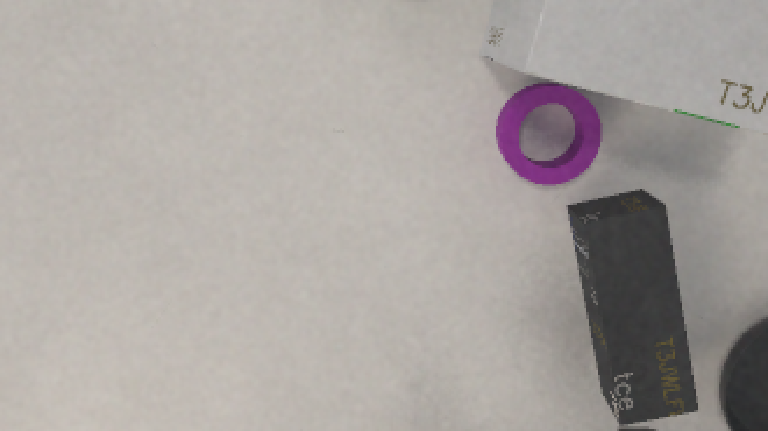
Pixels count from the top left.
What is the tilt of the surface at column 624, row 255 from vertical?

90 degrees

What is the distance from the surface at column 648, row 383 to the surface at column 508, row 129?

0.146 m

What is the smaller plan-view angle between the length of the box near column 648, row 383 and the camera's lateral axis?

77 degrees

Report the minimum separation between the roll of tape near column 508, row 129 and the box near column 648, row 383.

0.017 m

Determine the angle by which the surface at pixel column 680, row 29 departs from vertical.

90 degrees

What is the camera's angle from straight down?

14 degrees

